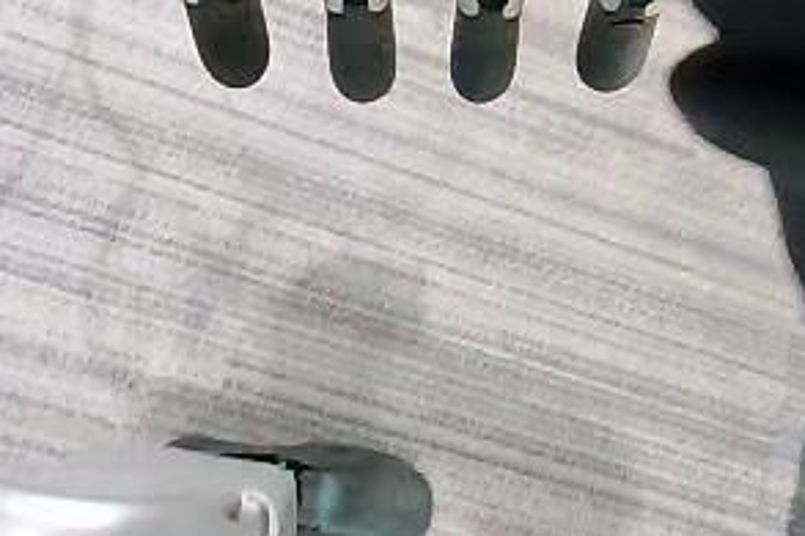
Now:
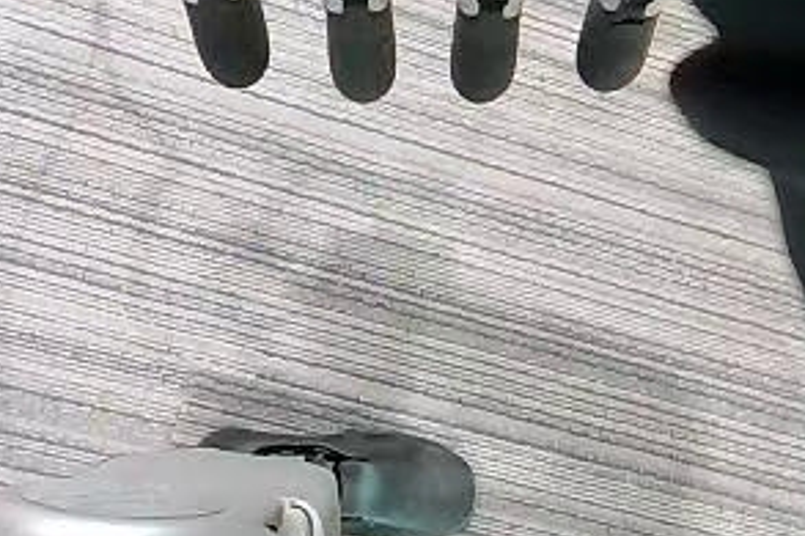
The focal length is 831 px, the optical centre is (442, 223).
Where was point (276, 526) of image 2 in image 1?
[234, 515]
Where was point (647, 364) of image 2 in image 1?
[604, 388]
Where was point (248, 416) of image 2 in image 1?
[212, 424]
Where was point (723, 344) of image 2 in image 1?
[678, 372]
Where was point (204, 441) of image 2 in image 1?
[168, 444]
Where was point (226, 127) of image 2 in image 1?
[203, 142]
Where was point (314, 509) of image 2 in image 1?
[272, 504]
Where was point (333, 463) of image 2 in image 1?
[294, 471]
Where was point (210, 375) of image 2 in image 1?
[176, 382]
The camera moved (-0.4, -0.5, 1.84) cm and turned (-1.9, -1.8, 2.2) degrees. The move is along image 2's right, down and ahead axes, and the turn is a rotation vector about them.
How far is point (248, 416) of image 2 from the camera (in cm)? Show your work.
Match in image 1: (212, 424)
Lens distortion: small
With the camera's turn undone = (212, 424) rotated by (1.9, 1.8, -2.2) degrees = (249, 402)
Shift in y = 402 − 416 = -14 px
Pixels from centre = 402 − 223 = 179 px
Depth = (focal length × move down − pixels from centre × move ahead) ÷ shift = (831 × (-0.5) − 179 × 1.84) ÷ (-14) = (-415.5 − 329.36) ÷ (-14) = -744.86 ÷ (-14) = 53.2 cm
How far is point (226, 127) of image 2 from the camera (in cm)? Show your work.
Match in image 1: (203, 142)
Lens distortion: small
With the camera's turn undone = (203, 142) rotated by (1.9, 1.8, -2.2) degrees = (227, 124)
Shift in y = 124 − 127 = -3 px, too small to triangulate
Depth by eye ≈ 55.7 cm
